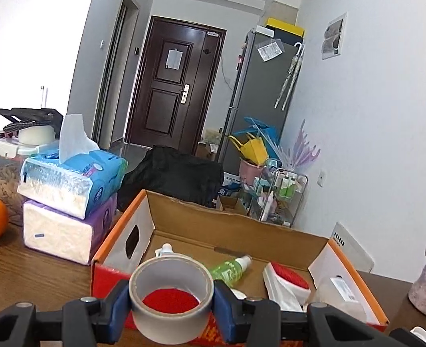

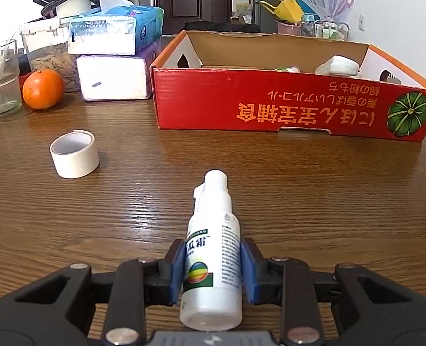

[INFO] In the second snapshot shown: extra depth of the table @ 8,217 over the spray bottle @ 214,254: 8.8 cm.
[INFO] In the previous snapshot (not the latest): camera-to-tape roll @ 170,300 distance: 24.3 cm.
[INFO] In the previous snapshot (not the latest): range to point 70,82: 229.3 cm.
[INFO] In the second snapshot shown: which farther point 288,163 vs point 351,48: Point 351,48.
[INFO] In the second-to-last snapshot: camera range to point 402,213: 97.5 cm.
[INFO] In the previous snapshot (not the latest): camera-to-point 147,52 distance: 430.7 cm.
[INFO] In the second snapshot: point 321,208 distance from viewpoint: 23.2 cm.
